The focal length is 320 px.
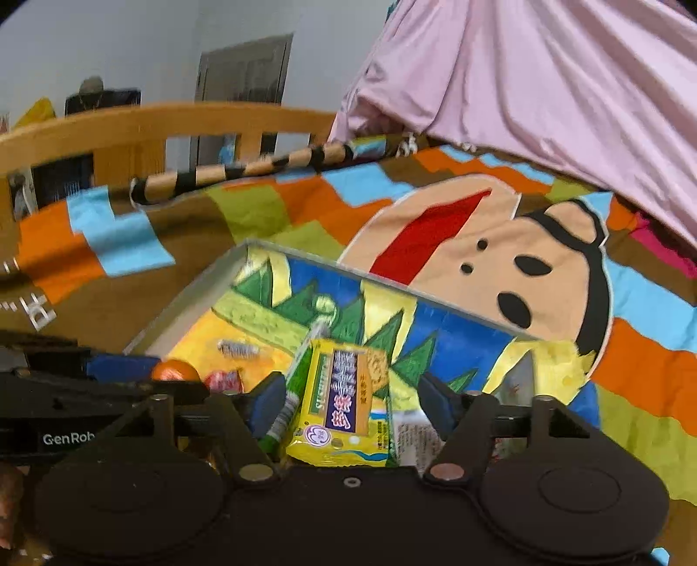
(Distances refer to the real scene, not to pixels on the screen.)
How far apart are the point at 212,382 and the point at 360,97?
0.631 meters

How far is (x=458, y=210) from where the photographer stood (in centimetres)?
38.0

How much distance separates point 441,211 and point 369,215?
9.0 cm

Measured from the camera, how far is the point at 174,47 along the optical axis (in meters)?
1.410

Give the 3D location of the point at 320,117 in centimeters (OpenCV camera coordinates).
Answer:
(-6.7, -39.6, 62.6)

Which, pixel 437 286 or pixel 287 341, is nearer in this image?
pixel 287 341

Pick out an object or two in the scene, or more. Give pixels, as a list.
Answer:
- flat yellow snack packet (343, 402)

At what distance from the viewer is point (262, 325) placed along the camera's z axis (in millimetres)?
273

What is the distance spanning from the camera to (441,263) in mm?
344

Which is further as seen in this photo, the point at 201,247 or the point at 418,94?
the point at 418,94

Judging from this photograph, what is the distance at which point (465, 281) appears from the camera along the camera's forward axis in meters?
0.335

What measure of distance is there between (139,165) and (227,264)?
287 millimetres

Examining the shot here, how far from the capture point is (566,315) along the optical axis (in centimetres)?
30.4

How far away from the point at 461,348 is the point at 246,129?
50.7cm

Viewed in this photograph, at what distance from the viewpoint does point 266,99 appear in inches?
49.56

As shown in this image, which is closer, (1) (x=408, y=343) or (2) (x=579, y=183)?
(1) (x=408, y=343)

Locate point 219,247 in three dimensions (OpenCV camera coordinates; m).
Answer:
(-0.131, -0.052, 0.303)

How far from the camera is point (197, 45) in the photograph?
58.01 inches
